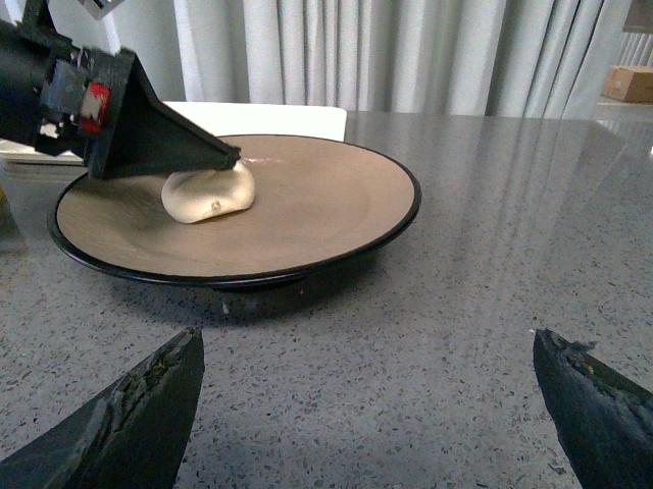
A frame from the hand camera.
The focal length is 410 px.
What distance is there between the bun at (210, 195) and the speckled grey bench at (459, 336)?
A. 34.7 centimetres
B. 8.1 centimetres
C. 16.8 centimetres
D. 3.9 centimetres
=> C
What distance is there between the surface at (2, 345) and the plate at (412, 197)?
A. 22.8 centimetres
B. 53.0 centimetres
C. 34.8 centimetres
D. 80.7 centimetres
=> A
What distance is there between the surface at (404, 227) and the surface at (385, 316)?
A. 5.1 centimetres
B. 26.2 centimetres
C. 15.2 centimetres
D. 8.8 centimetres
=> A
What distance is there between the surface at (517, 131) and the surface at (139, 470)?
A. 43.4 centimetres
B. 63.1 centimetres
=> B
What distance is there between the surface at (558, 49) and the surface at (221, 191)?
A. 13.6 centimetres
B. 28.7 centimetres
C. 60.7 centimetres
=> C
Depth-wise, the speckled grey bench at (459, 336) or the bun at (210, 195): which comes first?
A. the speckled grey bench
B. the bun
=> A
If I'm looking through this camera, how far away is the plate at (412, 197)?
A. 51.5 centimetres
B. 111.3 centimetres
C. 23.9 centimetres
=> C
